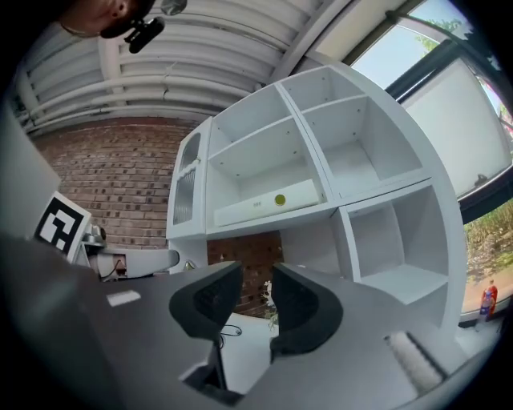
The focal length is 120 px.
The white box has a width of 5.6 centimeters.
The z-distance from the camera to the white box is 30.2 centimeters.
